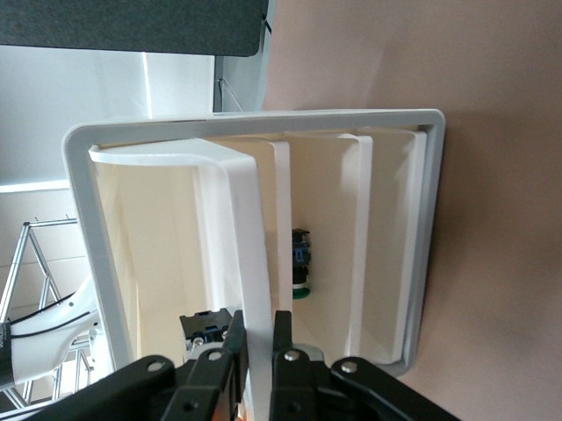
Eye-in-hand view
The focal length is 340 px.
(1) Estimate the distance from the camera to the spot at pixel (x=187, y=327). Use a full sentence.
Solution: The spot at pixel (x=187, y=327) is at a depth of 212 millimeters.
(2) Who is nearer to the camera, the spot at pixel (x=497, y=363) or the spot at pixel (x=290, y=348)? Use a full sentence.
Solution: Of the spot at pixel (x=497, y=363) and the spot at pixel (x=290, y=348), the one in front from the camera's view is the spot at pixel (x=290, y=348).
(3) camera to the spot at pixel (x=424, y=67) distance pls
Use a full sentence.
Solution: Along the camera's viewing axis, the spot at pixel (x=424, y=67) is 317 millimeters out.
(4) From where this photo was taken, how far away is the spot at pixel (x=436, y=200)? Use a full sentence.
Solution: In camera coordinates, the spot at pixel (x=436, y=200) has a depth of 321 millimeters.
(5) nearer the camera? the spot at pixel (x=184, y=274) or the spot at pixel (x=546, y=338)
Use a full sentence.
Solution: Comparing the spot at pixel (x=184, y=274) and the spot at pixel (x=546, y=338), the smaller distance from the camera belongs to the spot at pixel (x=546, y=338).
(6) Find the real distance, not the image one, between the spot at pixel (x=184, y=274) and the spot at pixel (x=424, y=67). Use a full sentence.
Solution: distance from the spot at pixel (x=184, y=274) to the spot at pixel (x=424, y=67) is roughly 309 millimeters
